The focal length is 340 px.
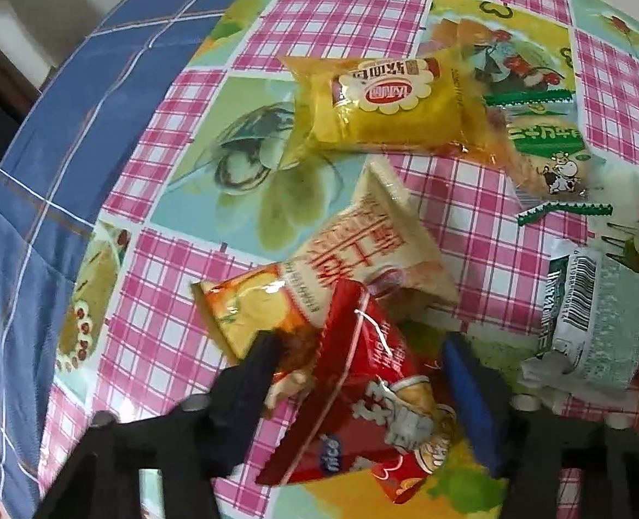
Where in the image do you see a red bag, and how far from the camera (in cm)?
[375, 396], 8.8 cm

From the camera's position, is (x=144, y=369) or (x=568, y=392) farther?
(x=144, y=369)

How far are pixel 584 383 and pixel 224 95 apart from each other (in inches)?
10.36

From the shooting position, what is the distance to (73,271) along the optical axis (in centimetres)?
19.0

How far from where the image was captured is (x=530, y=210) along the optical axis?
0.452ft

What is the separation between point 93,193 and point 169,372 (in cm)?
14.6

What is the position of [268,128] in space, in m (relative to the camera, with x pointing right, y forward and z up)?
(-0.031, 0.189, 0.077)

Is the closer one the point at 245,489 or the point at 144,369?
the point at 245,489

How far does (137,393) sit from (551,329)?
0.21 meters

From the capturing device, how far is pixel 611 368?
95mm

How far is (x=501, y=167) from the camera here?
0.15 metres

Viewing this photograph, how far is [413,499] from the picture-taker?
0.394 ft

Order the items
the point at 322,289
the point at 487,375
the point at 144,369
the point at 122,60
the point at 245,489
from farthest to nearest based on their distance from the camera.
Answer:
the point at 122,60, the point at 144,369, the point at 245,489, the point at 322,289, the point at 487,375

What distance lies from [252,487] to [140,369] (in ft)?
0.28

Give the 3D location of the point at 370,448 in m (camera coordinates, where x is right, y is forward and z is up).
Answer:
(0.013, 0.085, -0.054)

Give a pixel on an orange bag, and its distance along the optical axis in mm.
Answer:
(326, 281), 114 mm

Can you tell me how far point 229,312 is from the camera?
0.12 m

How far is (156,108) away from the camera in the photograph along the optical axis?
0.22 meters

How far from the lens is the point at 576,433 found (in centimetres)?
5.6
